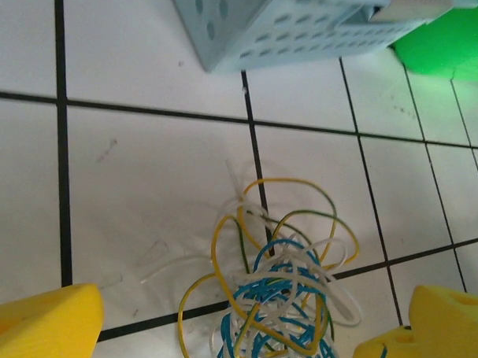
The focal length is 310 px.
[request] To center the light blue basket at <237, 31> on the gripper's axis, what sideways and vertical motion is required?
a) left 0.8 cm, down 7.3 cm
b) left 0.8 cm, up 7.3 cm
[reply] b) left 0.8 cm, up 7.3 cm
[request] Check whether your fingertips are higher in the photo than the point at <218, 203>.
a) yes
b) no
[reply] b) no
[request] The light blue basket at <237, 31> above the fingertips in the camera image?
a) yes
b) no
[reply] a) yes
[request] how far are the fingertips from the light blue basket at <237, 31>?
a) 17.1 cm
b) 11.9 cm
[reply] b) 11.9 cm
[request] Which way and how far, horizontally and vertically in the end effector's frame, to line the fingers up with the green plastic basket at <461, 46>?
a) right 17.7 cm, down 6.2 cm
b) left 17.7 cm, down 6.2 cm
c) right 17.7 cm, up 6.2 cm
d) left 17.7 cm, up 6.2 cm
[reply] c) right 17.7 cm, up 6.2 cm
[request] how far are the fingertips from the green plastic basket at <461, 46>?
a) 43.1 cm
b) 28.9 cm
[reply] b) 28.9 cm
